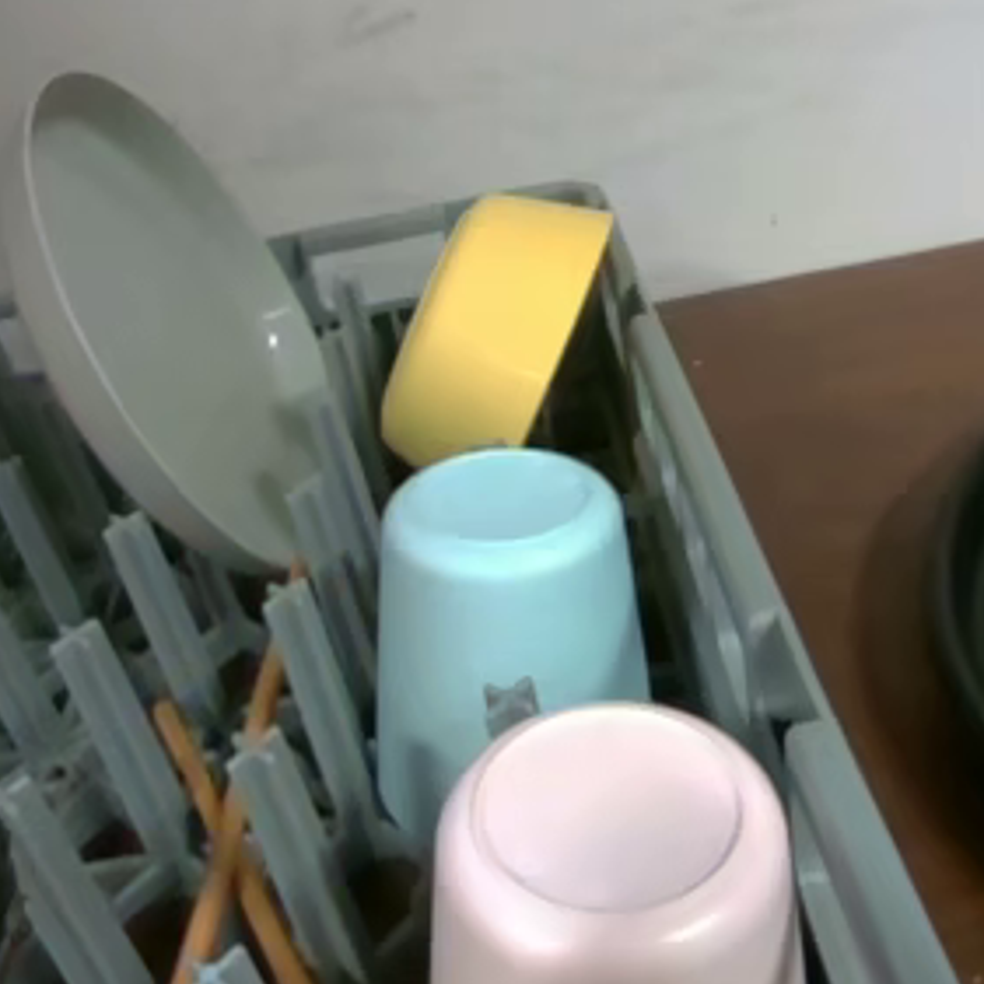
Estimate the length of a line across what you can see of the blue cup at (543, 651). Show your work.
Actual size ≈ 6.3 cm
Opposite edges: (379, 651), (642, 651)
Size in pixels = 642 − 379 = 263 px
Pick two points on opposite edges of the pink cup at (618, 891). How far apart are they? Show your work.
Actual size ≈ 5.7 cm
Opposite edges: (432, 891), (793, 891)
Size in pixels = 793 − 432 = 361 px
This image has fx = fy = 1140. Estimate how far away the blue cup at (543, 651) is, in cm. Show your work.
Depth = focal length × actual size ÷ size in pixels = 1140 × 6.3 ÷ 263 = 27.3 cm
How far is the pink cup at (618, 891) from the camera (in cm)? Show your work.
Depth = focal length × actual size ÷ size in pixels = 1140 × 5.7 ÷ 361 = 18.0 cm
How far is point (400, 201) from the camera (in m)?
0.584
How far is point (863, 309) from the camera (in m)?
0.569
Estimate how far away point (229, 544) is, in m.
0.325
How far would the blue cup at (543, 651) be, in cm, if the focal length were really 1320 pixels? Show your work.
Depth = focal length × actual size ÷ size in pixels = 1320 × 6.3 ÷ 263 = 31.6 cm
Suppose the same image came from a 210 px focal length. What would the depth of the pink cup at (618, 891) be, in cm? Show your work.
Depth = focal length × actual size ÷ size in pixels = 210 × 5.7 ÷ 361 = 3.3 cm
